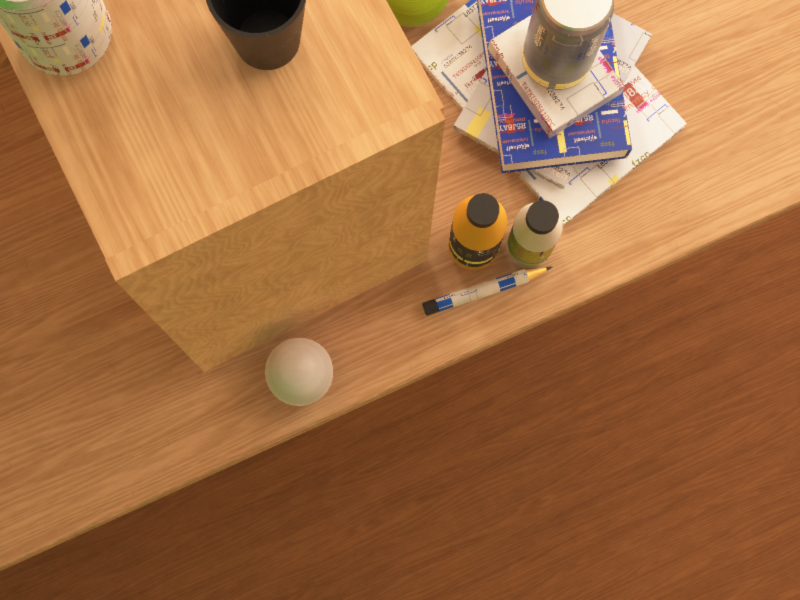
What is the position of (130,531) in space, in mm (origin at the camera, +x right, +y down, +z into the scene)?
(-411, 353, 2061)

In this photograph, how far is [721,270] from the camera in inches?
84.53

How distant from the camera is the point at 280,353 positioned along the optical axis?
130.5cm

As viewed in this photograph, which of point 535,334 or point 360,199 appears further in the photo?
point 535,334

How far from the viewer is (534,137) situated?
1351 mm

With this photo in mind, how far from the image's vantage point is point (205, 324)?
116.7 cm

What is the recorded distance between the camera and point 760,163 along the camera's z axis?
1407mm

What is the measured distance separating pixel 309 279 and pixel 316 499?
0.93m

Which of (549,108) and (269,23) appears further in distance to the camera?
(549,108)

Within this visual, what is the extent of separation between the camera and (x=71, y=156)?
0.93 metres

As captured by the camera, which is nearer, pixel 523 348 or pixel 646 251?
pixel 646 251

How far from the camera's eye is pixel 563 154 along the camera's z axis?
134.8 centimetres

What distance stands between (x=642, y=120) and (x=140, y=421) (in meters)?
0.60

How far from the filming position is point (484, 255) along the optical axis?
131.9cm

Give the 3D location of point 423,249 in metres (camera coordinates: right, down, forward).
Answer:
(0.023, -0.049, 1.323)

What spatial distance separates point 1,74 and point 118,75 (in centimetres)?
52.8

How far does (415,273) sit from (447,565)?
80.2cm
